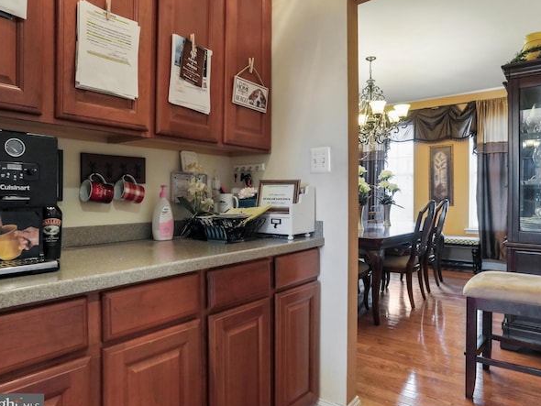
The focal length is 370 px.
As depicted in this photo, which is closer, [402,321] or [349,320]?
[349,320]

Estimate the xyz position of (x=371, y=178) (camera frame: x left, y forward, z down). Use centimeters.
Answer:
(-167, 603, -41)

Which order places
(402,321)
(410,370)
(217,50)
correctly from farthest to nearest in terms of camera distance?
(402,321), (410,370), (217,50)

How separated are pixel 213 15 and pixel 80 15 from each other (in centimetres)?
62

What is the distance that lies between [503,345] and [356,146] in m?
1.97

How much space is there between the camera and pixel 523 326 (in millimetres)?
2590

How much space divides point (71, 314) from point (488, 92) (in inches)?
229

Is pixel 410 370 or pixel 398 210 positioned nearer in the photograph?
pixel 410 370

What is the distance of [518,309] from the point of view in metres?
1.93

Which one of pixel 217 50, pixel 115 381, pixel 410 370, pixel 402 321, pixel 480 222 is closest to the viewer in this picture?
pixel 115 381

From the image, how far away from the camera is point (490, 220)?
5.06 meters

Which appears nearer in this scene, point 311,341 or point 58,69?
point 58,69

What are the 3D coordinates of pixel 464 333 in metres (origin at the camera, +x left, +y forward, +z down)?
(-1.50, 2.87, 1.01)

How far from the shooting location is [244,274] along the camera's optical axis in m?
1.39

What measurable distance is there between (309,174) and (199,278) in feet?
2.74

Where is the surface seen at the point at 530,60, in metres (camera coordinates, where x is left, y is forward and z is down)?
(-1.82, 2.57, -1.00)

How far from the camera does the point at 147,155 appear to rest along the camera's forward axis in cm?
172

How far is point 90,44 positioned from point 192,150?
2.51ft

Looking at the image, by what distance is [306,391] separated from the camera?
5.60 ft

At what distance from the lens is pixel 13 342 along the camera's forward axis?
81 cm

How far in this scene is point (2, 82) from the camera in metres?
1.03

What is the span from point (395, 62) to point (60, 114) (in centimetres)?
380

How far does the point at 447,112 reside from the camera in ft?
17.6
